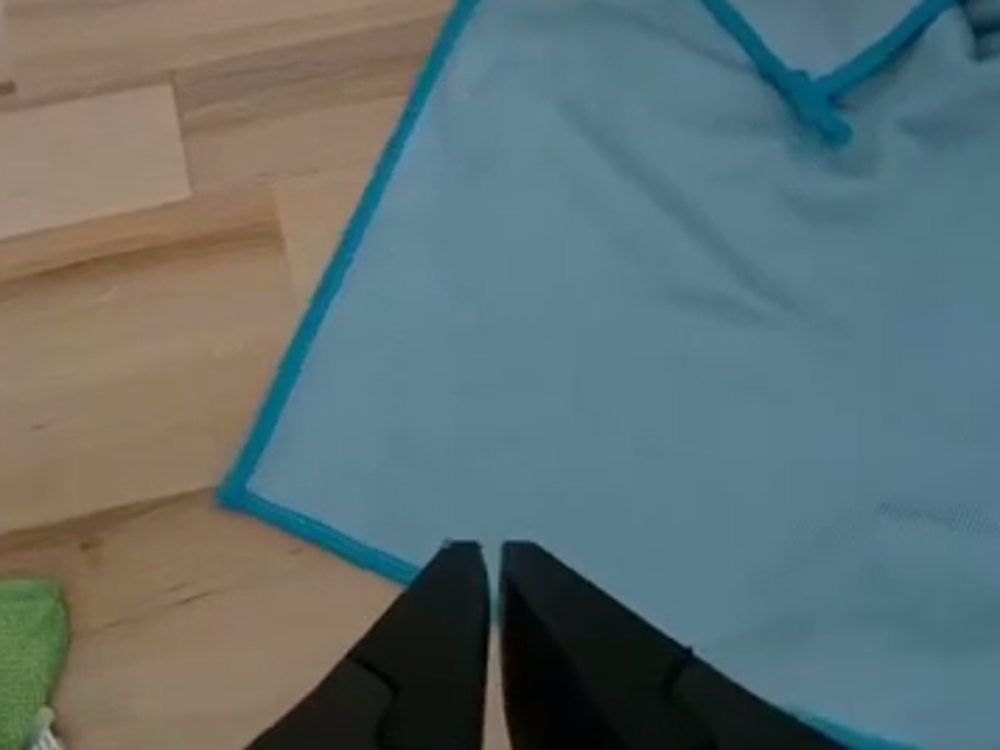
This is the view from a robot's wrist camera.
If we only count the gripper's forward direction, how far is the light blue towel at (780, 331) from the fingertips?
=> roughly 17.7 centimetres
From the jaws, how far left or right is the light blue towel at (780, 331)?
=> right by 10.2 centimetres
